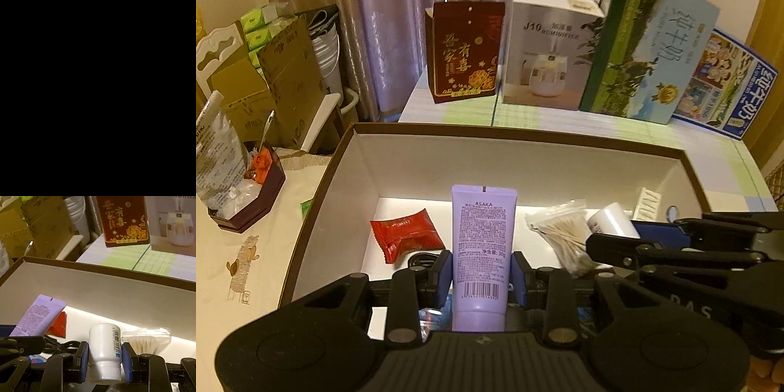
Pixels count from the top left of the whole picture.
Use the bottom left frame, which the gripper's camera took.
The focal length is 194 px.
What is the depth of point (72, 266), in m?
0.257
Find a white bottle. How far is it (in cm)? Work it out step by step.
Position in the image: (105, 352)
Opposite edges: (104, 322), (105, 384)
Size in pixels = sqrt((105 - 104)^2 + (384 - 322)^2) = 62 px
Real size: about 4.4 cm
Depth = focal length * real size / size in pixels = 194 * 4.4 / 62 = 13.8 cm
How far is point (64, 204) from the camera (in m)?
1.139
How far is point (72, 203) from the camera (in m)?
1.187
